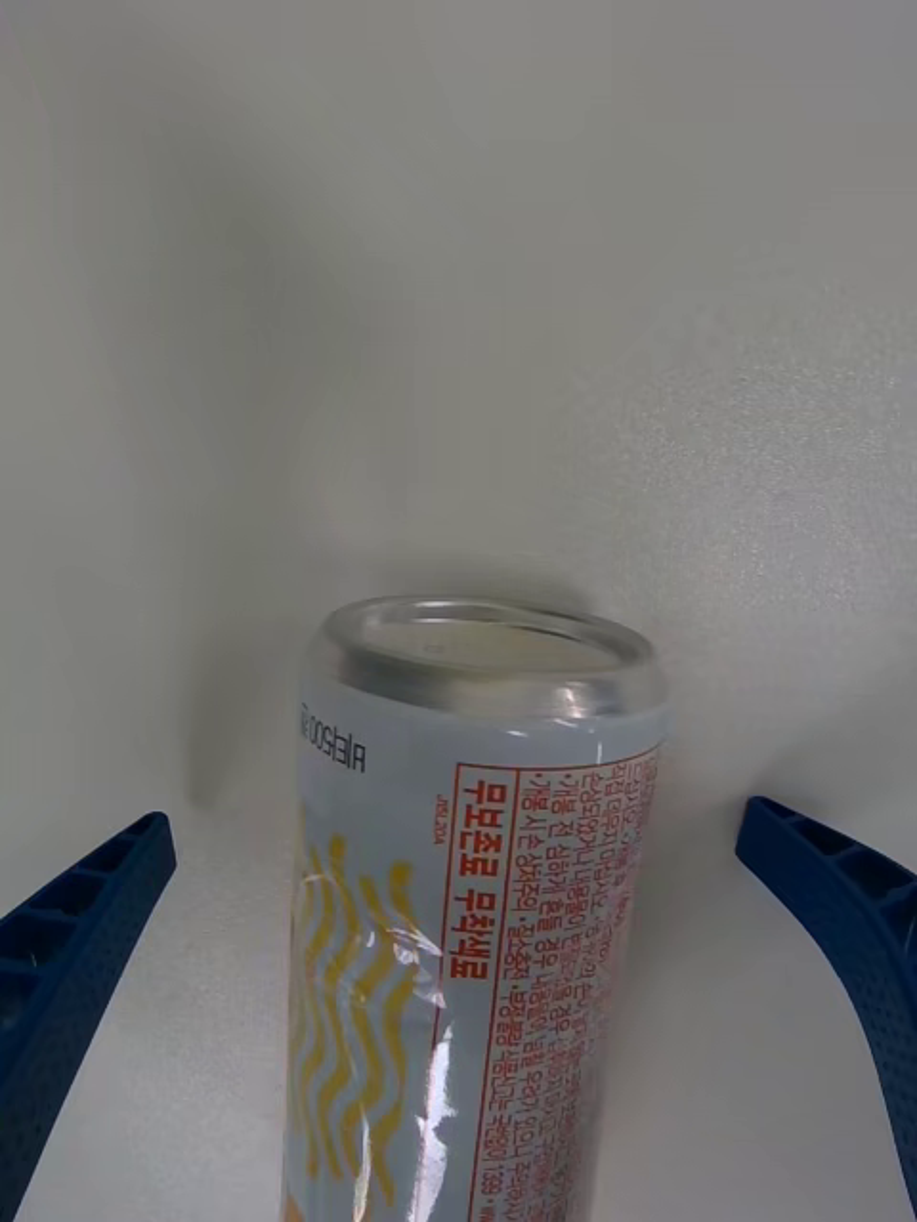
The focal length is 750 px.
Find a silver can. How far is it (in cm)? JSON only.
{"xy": [478, 879], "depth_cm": 8.8}
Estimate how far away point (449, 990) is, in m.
0.091
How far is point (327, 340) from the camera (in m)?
0.127
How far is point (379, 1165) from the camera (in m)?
0.098
